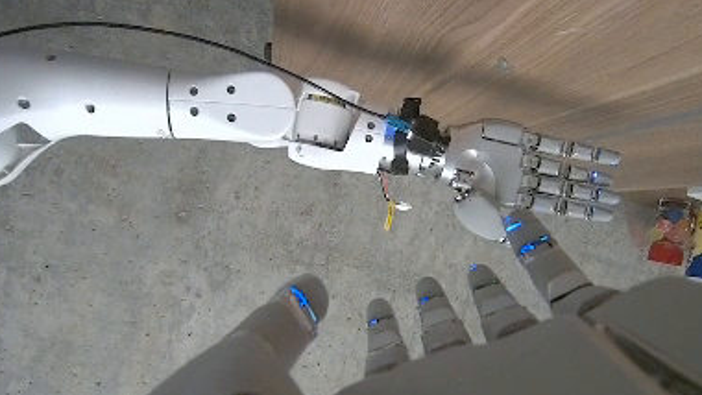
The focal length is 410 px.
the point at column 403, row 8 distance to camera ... 417mm
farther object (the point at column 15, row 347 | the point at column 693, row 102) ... the point at column 15, row 347
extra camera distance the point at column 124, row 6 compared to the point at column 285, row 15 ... 334mm
